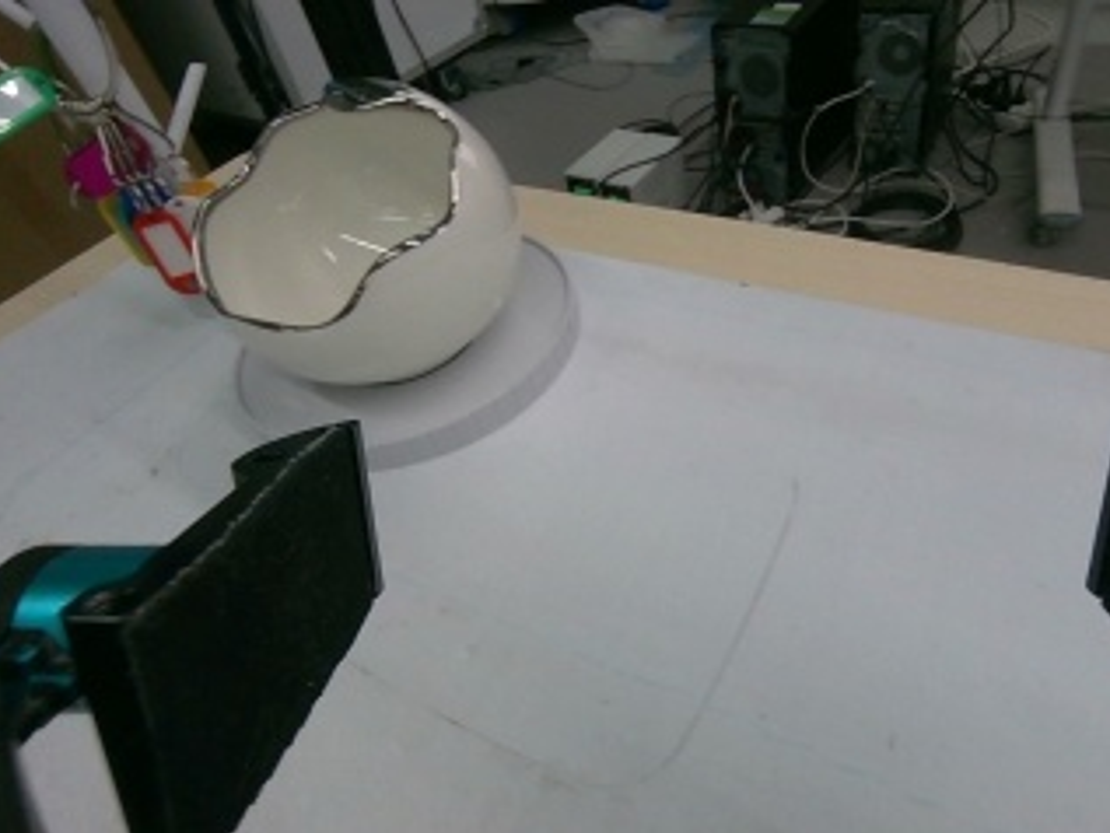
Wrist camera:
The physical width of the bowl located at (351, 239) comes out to 12.0cm.
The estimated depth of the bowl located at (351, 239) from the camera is 37.0cm.
